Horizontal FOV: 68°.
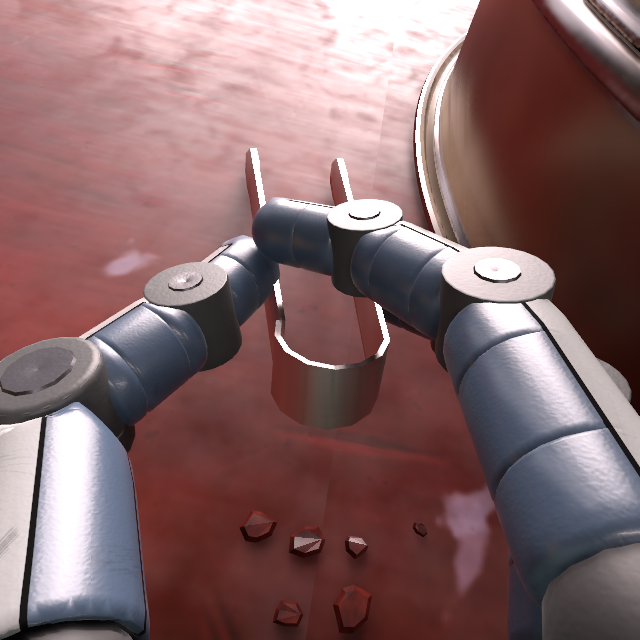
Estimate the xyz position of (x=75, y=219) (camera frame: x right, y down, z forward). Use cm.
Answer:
(-11.6, -4.8, 22.6)

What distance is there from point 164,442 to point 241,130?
0.192 metres

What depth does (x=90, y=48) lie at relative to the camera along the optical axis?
0.306 metres

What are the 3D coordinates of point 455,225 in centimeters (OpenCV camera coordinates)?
(7.2, -5.1, 25.5)

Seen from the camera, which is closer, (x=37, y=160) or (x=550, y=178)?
(x=550, y=178)

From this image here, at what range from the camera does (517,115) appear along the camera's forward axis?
0.668 feet

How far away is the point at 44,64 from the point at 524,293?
33.1 cm

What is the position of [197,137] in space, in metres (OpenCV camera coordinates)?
(-0.070, -0.105, 0.273)

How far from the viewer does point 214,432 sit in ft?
0.589

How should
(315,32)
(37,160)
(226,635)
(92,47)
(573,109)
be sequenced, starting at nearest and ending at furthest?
(226,635) < (573,109) < (37,160) < (92,47) < (315,32)

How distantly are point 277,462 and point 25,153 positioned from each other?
0.205 metres

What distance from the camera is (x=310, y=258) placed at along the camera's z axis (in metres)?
0.105

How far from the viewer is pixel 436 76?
34.4 cm

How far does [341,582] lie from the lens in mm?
158

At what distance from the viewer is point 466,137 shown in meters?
0.250

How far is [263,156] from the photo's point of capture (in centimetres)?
27.3

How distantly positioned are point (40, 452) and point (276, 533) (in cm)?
11.4

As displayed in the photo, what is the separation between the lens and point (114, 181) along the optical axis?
24.4 cm

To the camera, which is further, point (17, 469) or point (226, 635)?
point (226, 635)

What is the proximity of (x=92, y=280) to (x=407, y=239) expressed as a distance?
0.547 ft

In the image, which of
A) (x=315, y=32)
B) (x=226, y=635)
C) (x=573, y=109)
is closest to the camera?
(x=226, y=635)

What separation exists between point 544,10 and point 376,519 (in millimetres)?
194

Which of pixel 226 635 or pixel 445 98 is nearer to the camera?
pixel 226 635
